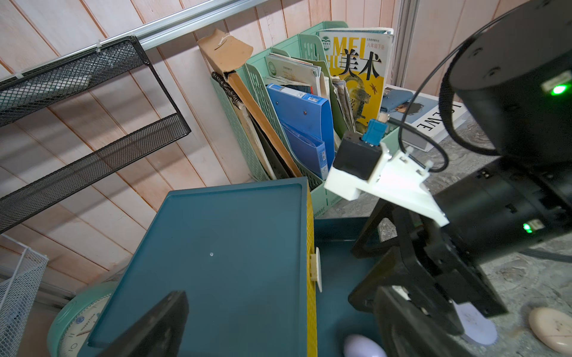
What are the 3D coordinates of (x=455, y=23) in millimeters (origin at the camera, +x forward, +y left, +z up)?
(558, -489, 415)

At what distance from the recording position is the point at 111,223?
485 millimetres

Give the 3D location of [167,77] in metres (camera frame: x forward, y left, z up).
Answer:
(0.412, 0.233, 0.203)

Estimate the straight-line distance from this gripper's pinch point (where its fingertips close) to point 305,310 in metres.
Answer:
0.076

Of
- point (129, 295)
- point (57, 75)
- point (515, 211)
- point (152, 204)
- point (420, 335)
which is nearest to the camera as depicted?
point (420, 335)

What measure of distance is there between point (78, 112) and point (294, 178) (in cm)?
42.3

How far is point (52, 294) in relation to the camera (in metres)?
0.463

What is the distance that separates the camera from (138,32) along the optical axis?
12.83 inches

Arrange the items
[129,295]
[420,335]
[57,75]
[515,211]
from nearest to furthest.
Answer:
[420,335]
[515,211]
[129,295]
[57,75]

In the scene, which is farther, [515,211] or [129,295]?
[129,295]

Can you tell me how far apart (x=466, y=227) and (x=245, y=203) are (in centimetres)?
20.2

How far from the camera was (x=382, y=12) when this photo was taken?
0.598 m

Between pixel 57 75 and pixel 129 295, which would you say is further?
pixel 57 75

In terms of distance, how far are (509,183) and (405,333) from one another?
0.428 ft

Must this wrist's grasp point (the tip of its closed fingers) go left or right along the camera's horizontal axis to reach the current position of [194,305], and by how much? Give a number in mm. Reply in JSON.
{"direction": "left", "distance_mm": 78}

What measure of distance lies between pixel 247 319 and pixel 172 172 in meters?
0.443

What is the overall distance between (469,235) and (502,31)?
4.68 inches

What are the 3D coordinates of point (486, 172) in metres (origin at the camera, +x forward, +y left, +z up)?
(0.150, -0.154, 0.007)

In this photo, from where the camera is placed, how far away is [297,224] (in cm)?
20.7

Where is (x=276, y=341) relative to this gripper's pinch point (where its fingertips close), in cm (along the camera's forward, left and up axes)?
(5.3, 0.4, -6.0)

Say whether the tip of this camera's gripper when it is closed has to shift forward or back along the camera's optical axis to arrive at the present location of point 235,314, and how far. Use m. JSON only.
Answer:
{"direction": "forward", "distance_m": 0.072}

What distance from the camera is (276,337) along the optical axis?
0.493 ft

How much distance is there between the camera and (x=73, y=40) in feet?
1.060

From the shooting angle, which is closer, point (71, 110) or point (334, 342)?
point (334, 342)

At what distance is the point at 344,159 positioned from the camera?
156 millimetres

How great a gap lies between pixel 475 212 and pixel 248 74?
1.489ft

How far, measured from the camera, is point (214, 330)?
0.163 m
